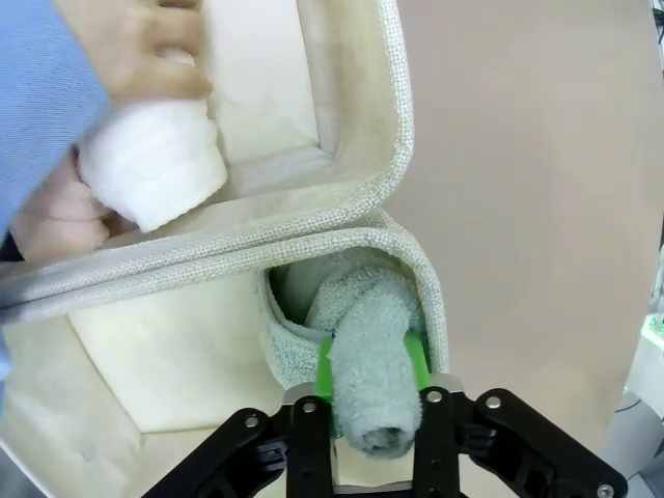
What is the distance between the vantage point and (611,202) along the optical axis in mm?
278

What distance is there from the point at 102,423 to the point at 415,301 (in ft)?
0.983

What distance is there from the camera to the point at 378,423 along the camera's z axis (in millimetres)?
90

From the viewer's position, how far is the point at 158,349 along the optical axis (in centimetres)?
28.3

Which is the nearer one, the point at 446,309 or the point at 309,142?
the point at 309,142

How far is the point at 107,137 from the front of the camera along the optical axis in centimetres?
14.9

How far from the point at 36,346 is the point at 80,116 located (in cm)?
19.2

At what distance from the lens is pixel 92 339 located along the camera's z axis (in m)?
0.273

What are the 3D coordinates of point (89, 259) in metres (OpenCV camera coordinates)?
(-0.099, 0.002, 0.133)

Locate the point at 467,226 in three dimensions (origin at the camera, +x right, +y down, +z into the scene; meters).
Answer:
(0.104, -0.021, 0.274)

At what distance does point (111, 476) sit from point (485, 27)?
0.469 meters

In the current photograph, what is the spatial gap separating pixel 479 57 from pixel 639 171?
0.673ft

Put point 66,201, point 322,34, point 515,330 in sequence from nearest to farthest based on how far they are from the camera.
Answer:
1. point 66,201
2. point 322,34
3. point 515,330

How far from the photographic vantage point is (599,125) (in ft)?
0.821

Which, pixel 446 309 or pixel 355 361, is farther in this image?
pixel 446 309

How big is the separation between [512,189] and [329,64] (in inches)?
6.49

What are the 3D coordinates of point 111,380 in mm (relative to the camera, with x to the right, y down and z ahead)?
(-200, 115, 290)

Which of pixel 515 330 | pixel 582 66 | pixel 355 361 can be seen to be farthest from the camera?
pixel 515 330

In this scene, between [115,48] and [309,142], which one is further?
[309,142]

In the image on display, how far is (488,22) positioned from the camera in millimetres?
217

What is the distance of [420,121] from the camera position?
0.243m

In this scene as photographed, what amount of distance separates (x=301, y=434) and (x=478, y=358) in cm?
28.1

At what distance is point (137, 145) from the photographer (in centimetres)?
15.5
